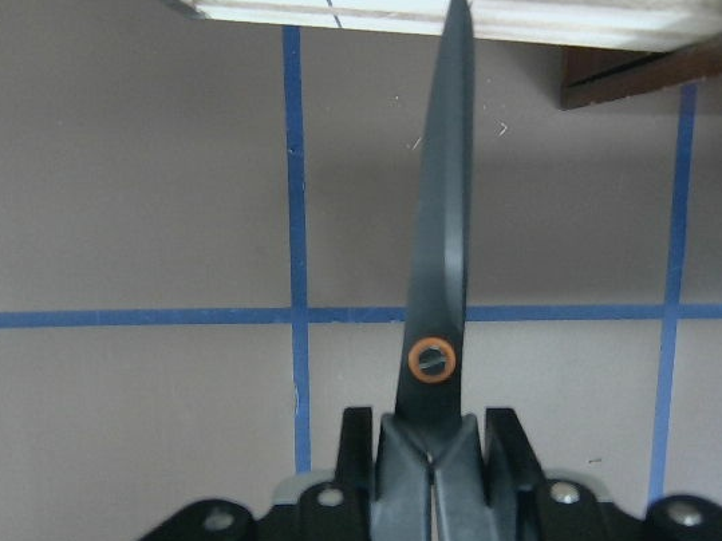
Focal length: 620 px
[request] Could you check if the surface at x=141, y=488 is closer to the camera than 200 mm? Answer in JSON.
[reply] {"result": false}
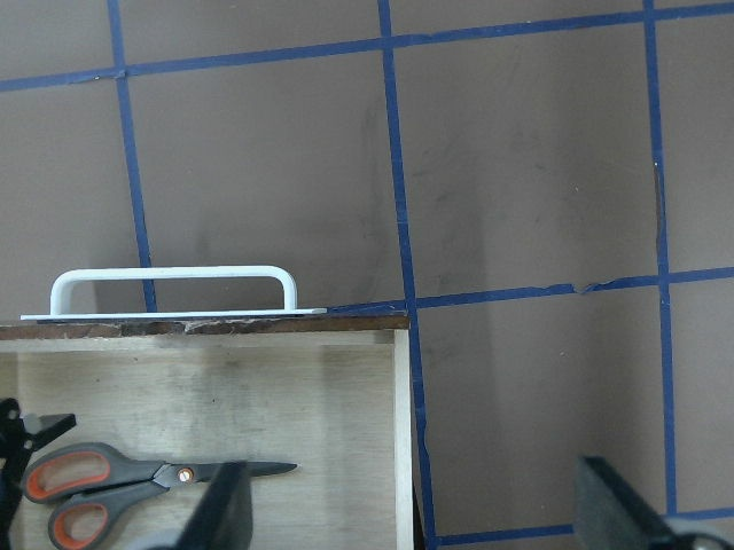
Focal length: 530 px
[request] Could you check if the surface at x=491, y=380 is closer to the camera than 820 mm? Answer in JSON.
[reply] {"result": true}
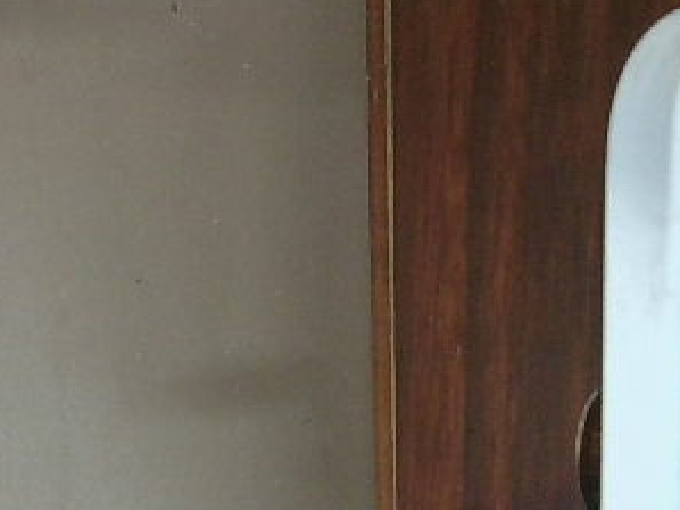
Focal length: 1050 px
[request] Could you check if the surface at x=385, y=465 is closer to the camera than 500 mm? Answer in JSON.
[reply] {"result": true}
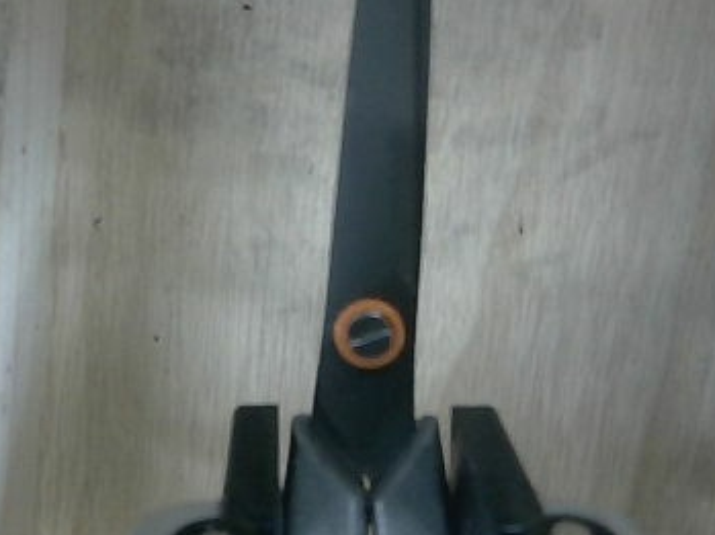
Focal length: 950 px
[request] Could you check if the surface at x=173, y=257 is closer to the camera than 300 mm? Answer in JSON.
[reply] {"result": true}
